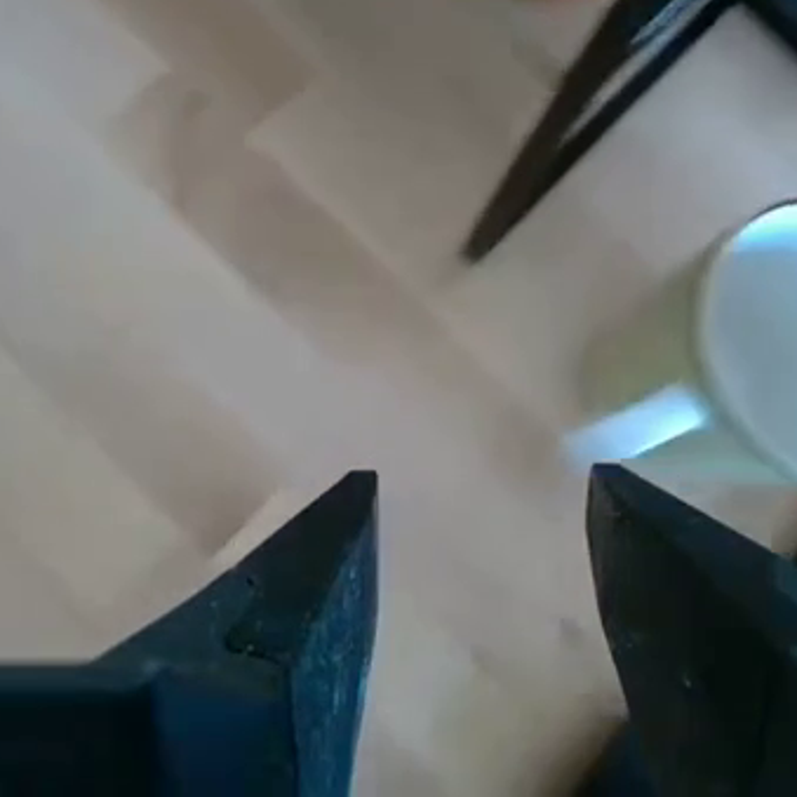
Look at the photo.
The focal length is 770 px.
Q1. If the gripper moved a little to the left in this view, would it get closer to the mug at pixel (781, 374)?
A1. no

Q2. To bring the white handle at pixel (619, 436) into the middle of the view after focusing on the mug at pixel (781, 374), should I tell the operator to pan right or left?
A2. left

